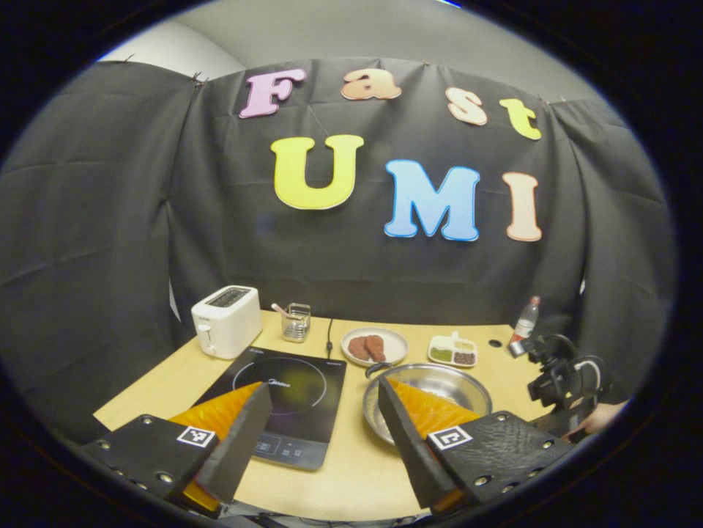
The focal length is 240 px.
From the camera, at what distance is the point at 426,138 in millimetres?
757

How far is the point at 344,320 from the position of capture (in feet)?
2.884

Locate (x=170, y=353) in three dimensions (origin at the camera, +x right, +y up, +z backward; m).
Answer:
(-0.749, -0.429, -0.696)

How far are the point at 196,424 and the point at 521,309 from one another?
1.161 metres

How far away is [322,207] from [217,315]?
1.762 feet

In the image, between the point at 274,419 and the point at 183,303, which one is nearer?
the point at 274,419

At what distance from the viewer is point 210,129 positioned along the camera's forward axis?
28.54 inches

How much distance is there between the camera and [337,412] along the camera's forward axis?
40.9cm

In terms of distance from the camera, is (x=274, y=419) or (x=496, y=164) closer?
(x=274, y=419)

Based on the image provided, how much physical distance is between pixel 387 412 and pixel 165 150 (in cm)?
117.6

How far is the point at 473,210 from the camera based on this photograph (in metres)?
0.806

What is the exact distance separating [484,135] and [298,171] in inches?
31.94

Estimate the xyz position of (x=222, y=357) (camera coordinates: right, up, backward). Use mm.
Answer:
(-352, -296, -529)

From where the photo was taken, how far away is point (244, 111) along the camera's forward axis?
0.721 m

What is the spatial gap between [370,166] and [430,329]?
28.18 inches

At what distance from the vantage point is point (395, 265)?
2.839 ft

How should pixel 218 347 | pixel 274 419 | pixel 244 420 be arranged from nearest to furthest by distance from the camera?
pixel 244 420
pixel 274 419
pixel 218 347

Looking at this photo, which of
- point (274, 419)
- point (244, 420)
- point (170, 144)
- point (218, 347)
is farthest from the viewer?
point (170, 144)

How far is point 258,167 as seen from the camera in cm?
76.8

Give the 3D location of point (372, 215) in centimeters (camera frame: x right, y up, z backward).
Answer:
(7.7, 19.9, -82.6)

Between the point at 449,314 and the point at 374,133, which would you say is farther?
the point at 449,314

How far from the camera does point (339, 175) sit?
2.576 feet

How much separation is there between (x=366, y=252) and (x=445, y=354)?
0.486 meters
